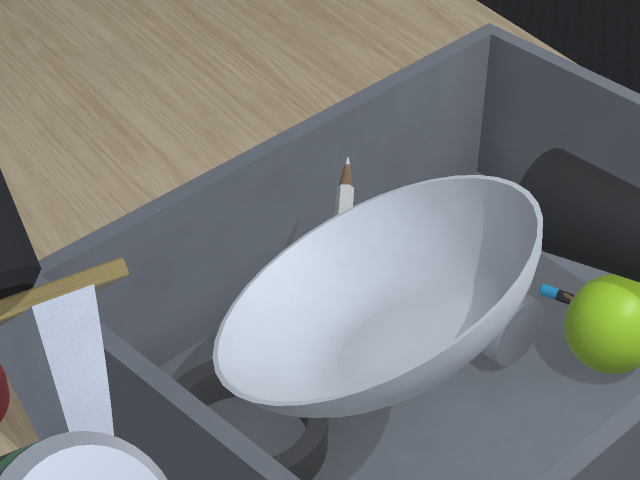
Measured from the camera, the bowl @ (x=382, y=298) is 30 in away.
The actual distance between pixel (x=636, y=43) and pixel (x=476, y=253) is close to 88 in.
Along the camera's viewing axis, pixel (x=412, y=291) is 30 in out.
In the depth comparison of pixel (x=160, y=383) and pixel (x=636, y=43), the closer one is pixel (x=160, y=383).
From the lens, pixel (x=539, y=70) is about 37 in away.
